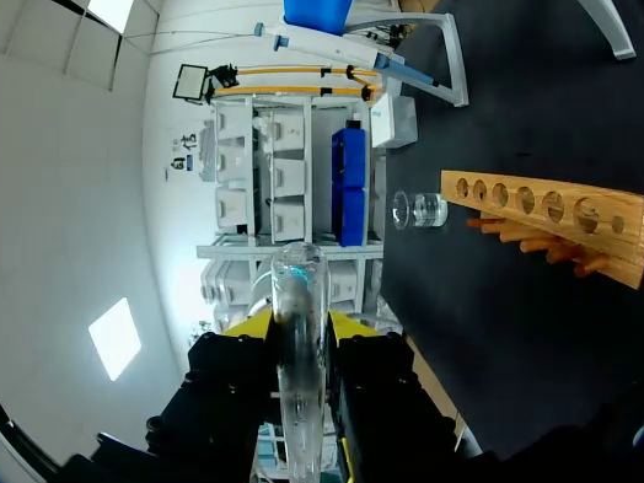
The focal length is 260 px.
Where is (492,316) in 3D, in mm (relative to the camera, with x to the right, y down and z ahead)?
(233, 107, 288)

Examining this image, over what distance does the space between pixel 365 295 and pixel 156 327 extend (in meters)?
2.365

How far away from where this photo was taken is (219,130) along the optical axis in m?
1.646

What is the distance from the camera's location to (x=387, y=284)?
74.9 cm

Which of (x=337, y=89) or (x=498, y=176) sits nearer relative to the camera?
(x=498, y=176)

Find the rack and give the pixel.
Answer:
[557, 219]

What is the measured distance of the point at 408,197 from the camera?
0.403m

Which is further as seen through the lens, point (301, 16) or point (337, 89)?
point (337, 89)

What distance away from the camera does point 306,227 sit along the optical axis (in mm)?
1857

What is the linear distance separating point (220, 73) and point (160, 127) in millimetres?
1026

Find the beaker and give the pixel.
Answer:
(422, 209)

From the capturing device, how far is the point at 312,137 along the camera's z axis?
7.243 feet

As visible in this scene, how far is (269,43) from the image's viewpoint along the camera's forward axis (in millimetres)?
1919

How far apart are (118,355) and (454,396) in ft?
8.222

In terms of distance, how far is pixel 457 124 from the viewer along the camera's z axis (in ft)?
1.122

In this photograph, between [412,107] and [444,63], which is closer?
[444,63]

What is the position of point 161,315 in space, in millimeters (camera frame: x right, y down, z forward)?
(-1887, 932, 2590)

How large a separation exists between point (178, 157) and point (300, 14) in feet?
8.047

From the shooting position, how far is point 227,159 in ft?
5.678
